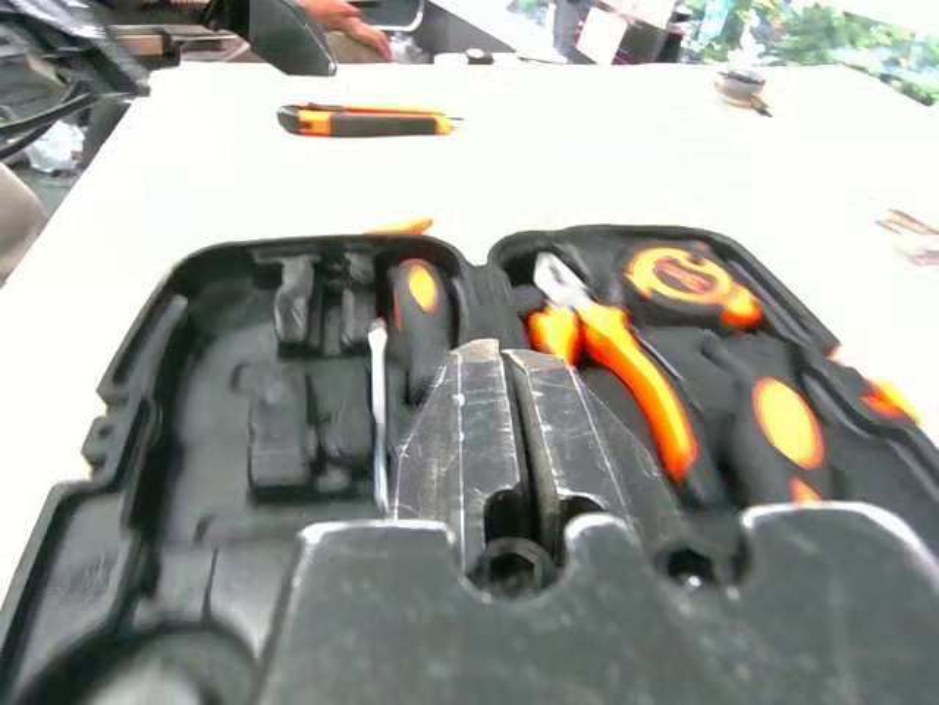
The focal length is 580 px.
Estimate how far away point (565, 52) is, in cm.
106.4
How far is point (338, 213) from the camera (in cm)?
36.2
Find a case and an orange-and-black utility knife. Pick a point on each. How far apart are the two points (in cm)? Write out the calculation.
Case: at (226, 566), depth ≈ 16.2 cm
Orange-and-black utility knife: at (314, 121), depth ≈ 45.0 cm
Offset across the image ≈ 24.3 cm
Depth offset = 45.0 - 16.2 = 28.8 cm
Distance = sqrt(offset across the image^2 + depth offset^2) = sqrt(24.3^2 + 28.8^2) = 37.7 cm
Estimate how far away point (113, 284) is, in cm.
29.3
